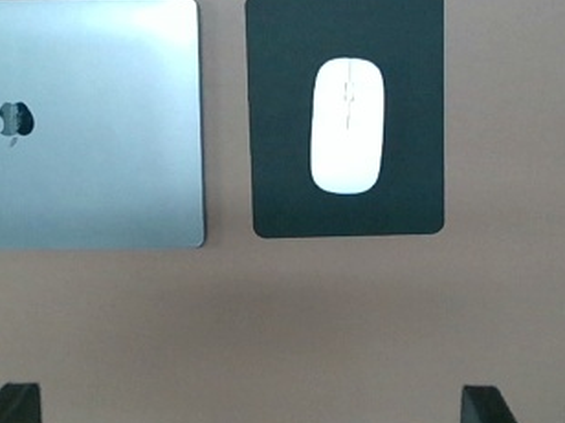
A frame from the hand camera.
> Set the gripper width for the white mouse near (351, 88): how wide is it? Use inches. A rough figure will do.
I'd say 2in.
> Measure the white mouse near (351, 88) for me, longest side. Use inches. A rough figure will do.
close to 4in
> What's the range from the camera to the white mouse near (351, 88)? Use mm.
Roughly 593mm.
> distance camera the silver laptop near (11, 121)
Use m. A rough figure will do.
It's about 0.59m away.
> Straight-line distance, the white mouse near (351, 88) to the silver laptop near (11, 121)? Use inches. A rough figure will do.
Best guess: 11in.
